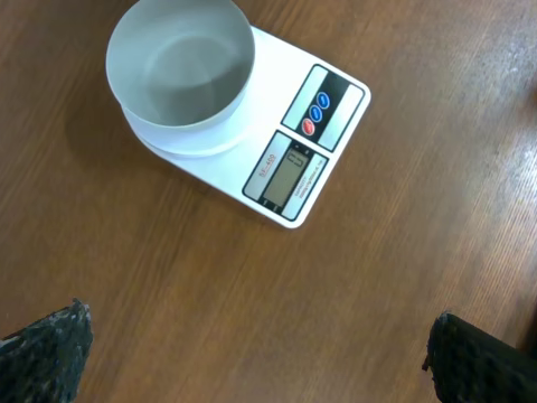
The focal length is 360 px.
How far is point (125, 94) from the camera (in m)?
0.294
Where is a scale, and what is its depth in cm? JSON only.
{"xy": [263, 156], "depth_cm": 33.2}
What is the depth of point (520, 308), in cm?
31.9
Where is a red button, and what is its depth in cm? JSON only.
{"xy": [308, 127], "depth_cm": 33.5}
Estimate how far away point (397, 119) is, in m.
0.349
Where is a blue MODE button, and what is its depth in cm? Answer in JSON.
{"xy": [323, 100], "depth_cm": 33.8}
